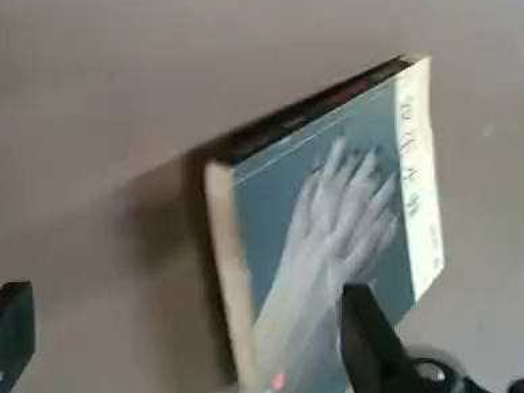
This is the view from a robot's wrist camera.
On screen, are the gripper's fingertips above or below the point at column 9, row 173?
below

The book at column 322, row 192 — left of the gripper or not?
nope

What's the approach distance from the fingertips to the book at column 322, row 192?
about 11.5cm

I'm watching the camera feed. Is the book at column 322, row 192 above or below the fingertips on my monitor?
above

